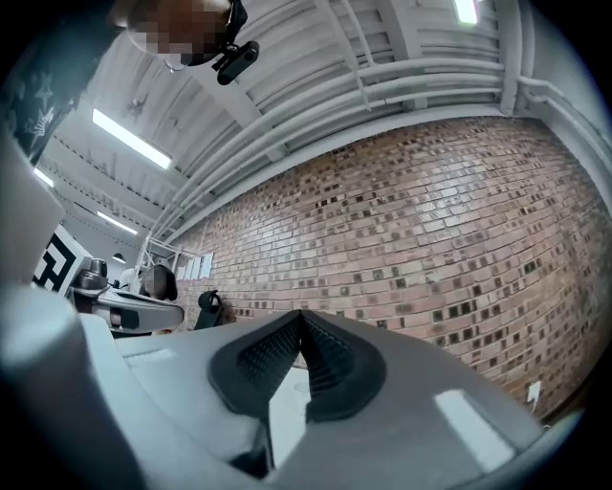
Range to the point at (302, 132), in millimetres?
Roughly 1111 millimetres.
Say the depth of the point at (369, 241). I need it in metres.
Roughly 0.705 metres from the viewpoint.
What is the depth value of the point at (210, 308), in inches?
36.2 inches from the camera.
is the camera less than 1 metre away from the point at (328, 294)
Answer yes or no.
Yes
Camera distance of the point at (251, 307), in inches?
I'd estimate 35.2 inches.
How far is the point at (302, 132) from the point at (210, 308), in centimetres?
Somewhere around 163.9 centimetres.
